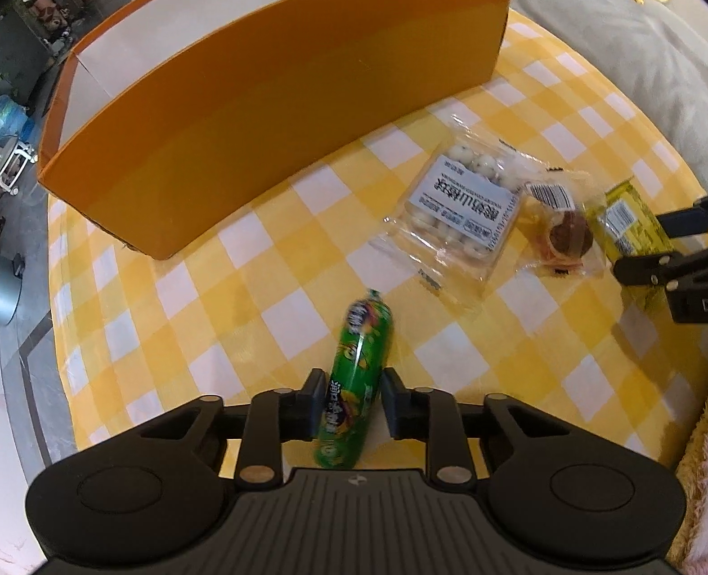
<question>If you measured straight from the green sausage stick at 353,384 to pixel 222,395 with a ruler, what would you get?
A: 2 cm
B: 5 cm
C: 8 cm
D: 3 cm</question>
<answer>C</answer>
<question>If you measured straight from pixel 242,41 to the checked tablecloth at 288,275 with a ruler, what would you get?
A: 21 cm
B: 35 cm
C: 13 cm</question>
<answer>C</answer>
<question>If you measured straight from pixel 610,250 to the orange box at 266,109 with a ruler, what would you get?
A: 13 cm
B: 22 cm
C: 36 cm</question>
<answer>B</answer>
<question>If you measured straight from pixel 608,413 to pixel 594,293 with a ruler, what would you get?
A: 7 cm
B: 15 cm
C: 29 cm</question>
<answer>A</answer>
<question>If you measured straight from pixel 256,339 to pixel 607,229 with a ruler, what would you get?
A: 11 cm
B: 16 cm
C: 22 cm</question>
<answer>C</answer>
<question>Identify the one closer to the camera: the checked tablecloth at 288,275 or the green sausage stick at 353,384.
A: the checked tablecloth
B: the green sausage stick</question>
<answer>B</answer>
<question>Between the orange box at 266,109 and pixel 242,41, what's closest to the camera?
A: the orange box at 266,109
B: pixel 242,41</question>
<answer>B</answer>
